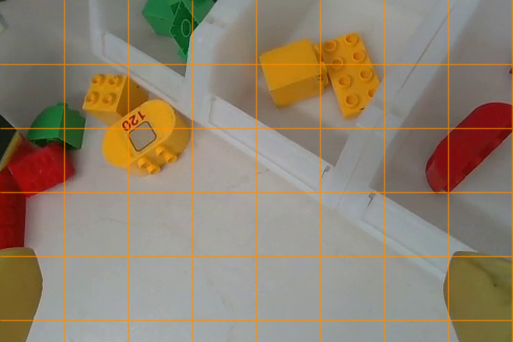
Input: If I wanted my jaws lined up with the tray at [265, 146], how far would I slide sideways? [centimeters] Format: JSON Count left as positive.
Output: {"left_cm": -1.6}
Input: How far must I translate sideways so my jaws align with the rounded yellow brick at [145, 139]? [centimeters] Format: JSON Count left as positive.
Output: {"left_cm": 7.1}
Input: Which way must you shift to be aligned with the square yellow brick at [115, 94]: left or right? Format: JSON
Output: {"estimate": "left"}
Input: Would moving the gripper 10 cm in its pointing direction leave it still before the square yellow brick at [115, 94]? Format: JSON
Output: {"estimate": true}
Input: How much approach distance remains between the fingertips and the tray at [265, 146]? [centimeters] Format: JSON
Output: {"estimate_cm": 16.4}
